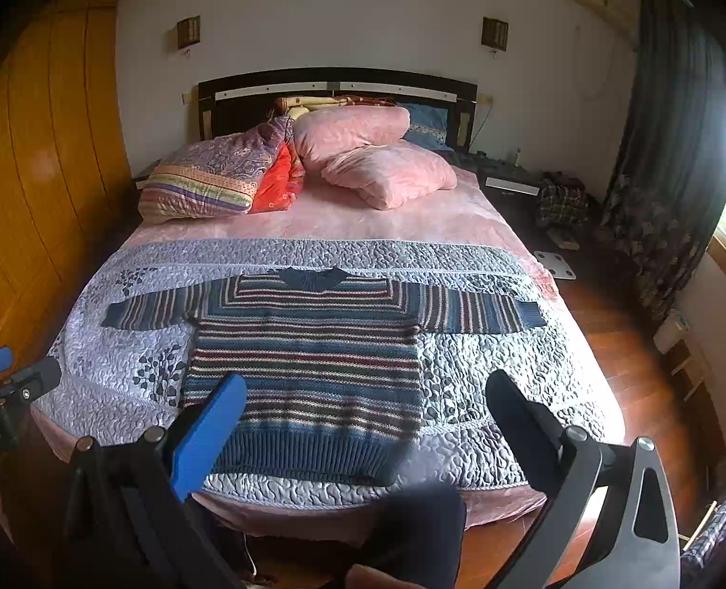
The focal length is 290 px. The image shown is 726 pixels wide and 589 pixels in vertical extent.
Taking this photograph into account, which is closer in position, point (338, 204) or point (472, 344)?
point (472, 344)

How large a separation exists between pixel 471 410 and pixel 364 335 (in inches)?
12.07

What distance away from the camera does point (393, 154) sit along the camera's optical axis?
115.3 cm

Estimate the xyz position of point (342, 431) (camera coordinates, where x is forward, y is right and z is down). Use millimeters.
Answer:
(518, -41, 267)

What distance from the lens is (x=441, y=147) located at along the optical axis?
1688 millimetres

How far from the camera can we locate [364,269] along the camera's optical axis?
2.893 ft

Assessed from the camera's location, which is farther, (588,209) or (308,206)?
(588,209)

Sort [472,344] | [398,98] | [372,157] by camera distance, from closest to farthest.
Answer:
1. [472,344]
2. [372,157]
3. [398,98]

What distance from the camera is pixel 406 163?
1.133 meters

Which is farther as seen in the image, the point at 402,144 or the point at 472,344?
the point at 402,144

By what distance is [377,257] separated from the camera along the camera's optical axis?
3.035ft

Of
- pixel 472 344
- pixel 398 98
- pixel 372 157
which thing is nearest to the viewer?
pixel 472 344

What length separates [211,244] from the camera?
94.0cm

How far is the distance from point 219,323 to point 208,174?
634 mm

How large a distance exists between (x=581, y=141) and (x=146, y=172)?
3.631m

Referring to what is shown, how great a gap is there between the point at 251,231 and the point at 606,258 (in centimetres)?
269.3

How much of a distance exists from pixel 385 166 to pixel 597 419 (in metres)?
1.149

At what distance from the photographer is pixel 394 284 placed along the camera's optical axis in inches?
33.02

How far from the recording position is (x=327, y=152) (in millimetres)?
1173

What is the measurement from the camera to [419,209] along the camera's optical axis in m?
1.195

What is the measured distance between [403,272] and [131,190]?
257.7 centimetres

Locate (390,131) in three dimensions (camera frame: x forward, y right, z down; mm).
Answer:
(1243, 130, -795)

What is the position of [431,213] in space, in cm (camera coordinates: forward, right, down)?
(117.3, 29.1, -34.6)
